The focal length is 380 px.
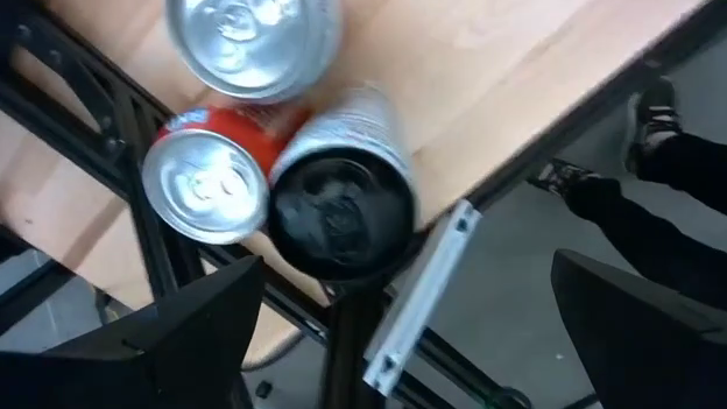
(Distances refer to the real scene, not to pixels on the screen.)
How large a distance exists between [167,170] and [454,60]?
0.628ft

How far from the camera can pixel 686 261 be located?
0.776 metres

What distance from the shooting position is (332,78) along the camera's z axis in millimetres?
262

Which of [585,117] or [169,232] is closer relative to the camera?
[169,232]

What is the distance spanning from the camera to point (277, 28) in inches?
5.45

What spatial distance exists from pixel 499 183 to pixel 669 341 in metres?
0.235

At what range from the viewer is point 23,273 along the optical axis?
1.124 metres

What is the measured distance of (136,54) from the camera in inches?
10.19

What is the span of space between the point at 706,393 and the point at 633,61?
0.260m

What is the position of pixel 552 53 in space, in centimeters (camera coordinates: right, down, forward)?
(12.6, -10.1, 25.0)

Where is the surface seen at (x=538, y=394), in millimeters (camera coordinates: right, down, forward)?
(730, 790, 1546)

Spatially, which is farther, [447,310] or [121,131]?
[447,310]

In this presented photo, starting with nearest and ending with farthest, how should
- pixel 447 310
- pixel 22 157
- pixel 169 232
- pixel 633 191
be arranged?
pixel 169 232 < pixel 22 157 < pixel 633 191 < pixel 447 310

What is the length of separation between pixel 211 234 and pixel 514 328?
4.716 ft

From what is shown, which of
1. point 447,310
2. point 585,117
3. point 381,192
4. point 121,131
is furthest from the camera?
point 447,310

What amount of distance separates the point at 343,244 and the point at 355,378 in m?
0.140

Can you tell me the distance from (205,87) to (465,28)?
18.2 cm

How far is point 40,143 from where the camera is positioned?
0.289m

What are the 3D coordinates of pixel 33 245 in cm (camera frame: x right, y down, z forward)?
(-29.1, 3.6, 33.1)

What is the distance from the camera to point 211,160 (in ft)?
0.529

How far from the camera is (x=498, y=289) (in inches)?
51.74

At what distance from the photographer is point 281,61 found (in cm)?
14.2
